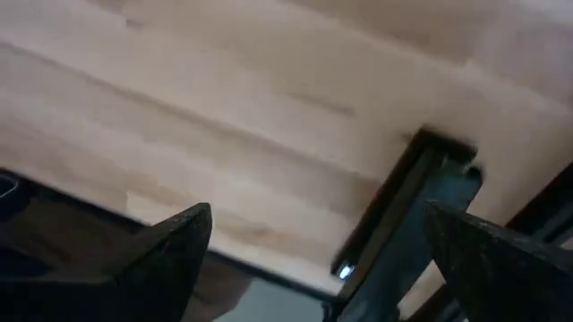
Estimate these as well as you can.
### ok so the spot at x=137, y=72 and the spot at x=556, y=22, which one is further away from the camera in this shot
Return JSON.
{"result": "spot at x=137, y=72"}

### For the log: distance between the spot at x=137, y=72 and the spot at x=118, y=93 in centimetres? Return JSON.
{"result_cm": 2.9}

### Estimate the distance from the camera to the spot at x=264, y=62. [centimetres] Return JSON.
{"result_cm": 18.6}

